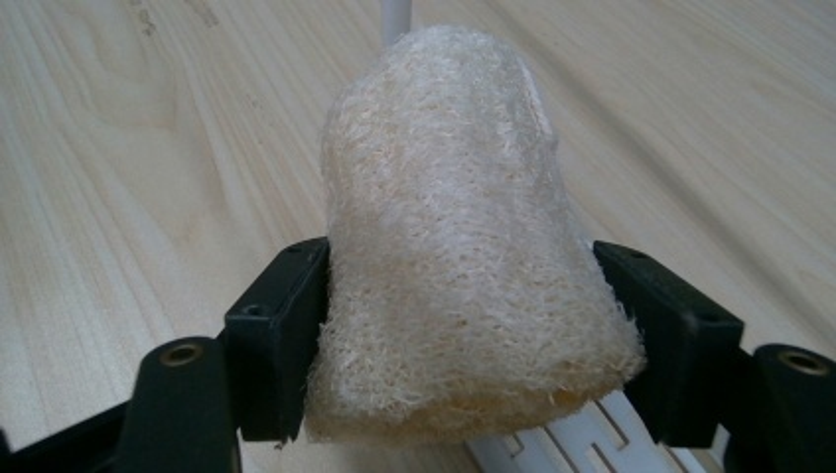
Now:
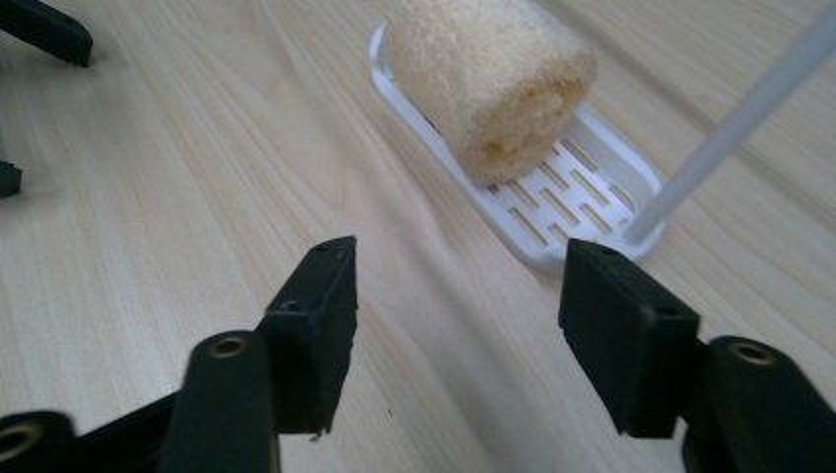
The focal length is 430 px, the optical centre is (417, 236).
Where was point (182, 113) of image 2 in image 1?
[42, 269]
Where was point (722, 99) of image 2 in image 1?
[827, 280]
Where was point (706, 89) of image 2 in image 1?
[803, 261]
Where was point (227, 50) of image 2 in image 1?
[130, 158]
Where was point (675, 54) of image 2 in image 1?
[756, 200]
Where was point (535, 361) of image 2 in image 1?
out of view
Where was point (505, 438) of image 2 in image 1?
out of view
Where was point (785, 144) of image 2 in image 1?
out of view
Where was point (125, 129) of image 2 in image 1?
out of view
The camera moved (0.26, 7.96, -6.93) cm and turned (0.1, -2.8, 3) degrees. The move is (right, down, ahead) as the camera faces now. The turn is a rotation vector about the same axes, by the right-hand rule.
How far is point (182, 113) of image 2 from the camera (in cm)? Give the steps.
Match in image 1: (42, 269)
Lens distortion: small
Corrected for the turn = (42, 269) rotated by (-0.1, 2.8, -3) degrees = (80, 287)
Parallax in y = 287 − 113 = 174 px
Pixels from centre = 287 − 236 = 51 px
Depth = (focal length × move down − pixels from centre × move ahead) ÷ parallax = (430 × 7.96 − 51 × (-6.93)) ÷ 174 = (3422.8 − (-353.43)) ÷ 174 = 3776.23 ÷ 174 = 21.7 cm
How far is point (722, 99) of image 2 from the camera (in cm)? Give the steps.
Match in image 1: (827, 280)
Lens distortion: small
Corrected for the turn = (827, 280) rotated by (-0.1, 2.8, -3) degrees = (871, 260)
Parallax in y = 260 − 99 = 161 px
Pixels from centre = 260 − 236 = 24 px
Depth = (focal length × move down − pixels from centre × move ahead) ÷ parallax = (430 × 7.96 − 24 × (-6.93)) ÷ 161 = (3422.8 − (-166.32)) ÷ 161 = 3589.12 ÷ 161 = 22.3 cm
